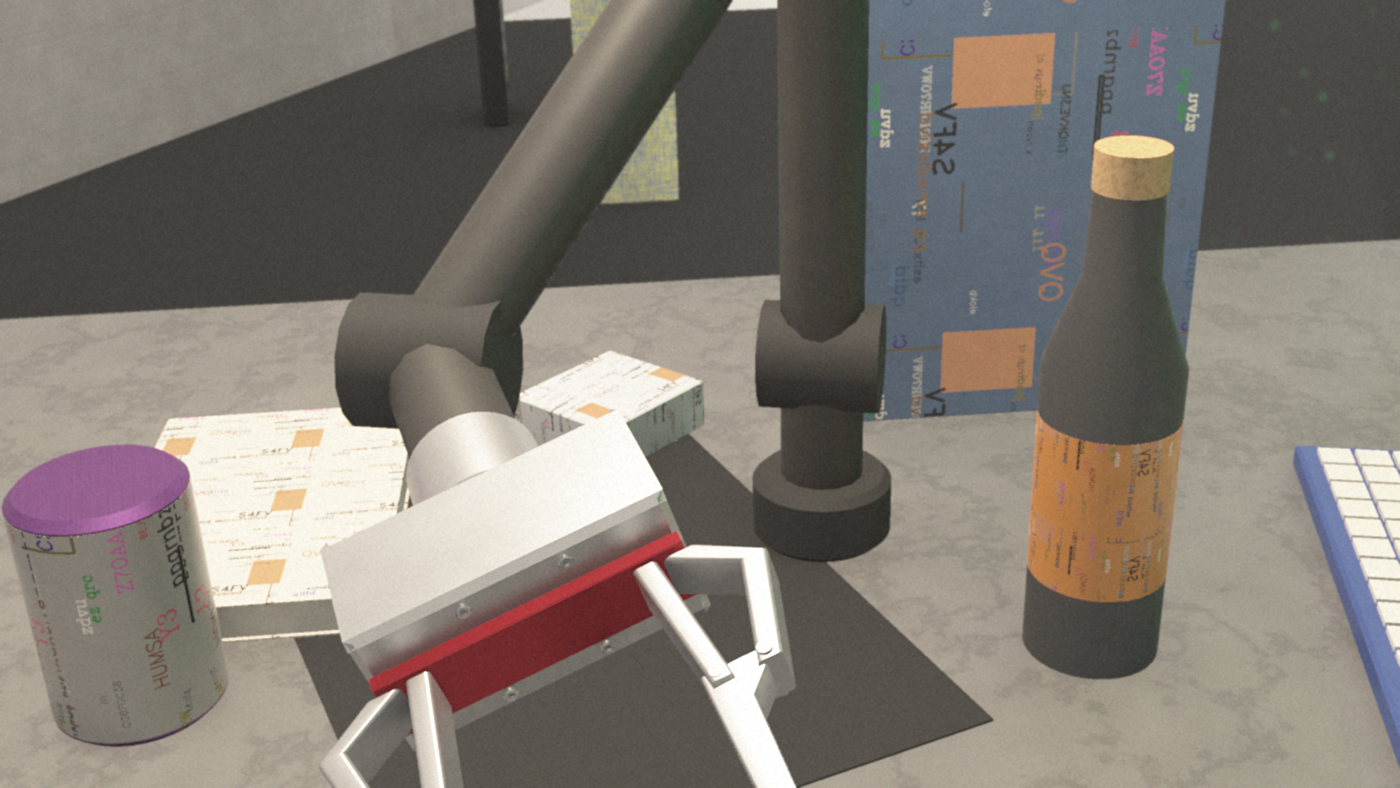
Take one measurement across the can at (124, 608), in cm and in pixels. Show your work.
Actual size: about 12.6 cm
Opposite edges: (85, 449), (157, 739)
Size in pixels = sqrt((157 - 85)^2 + (739 - 449)^2) = 299 px
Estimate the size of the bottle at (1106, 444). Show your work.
Actual size: about 23.5 cm
Opposite edges: (1083, 677), (1138, 136)
Size in pixels = sqrt((1138 - 1083)^2 + (677 - 136)^2) = 544 px
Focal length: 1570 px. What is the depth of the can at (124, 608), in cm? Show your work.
Distance from the camera = focal length * actual size / size in pixels = 1570 * 12.6 / 299 = 66.2 cm
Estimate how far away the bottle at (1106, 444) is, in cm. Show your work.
Distance from the camera = focal length * actual size / size in pixels = 1570 * 23.5 / 544 = 67.8 cm
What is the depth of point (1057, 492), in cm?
65.9
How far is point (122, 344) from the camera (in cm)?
106.1
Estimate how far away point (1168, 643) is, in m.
0.71
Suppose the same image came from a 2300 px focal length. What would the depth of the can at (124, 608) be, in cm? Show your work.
Distance from the camera = focal length * actual size / size in pixels = 2300 * 12.6 / 299 = 96.9 cm
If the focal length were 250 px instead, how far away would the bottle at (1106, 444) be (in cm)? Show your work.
Distance from the camera = focal length * actual size / size in pixels = 250 * 23.5 / 544 = 10.8 cm
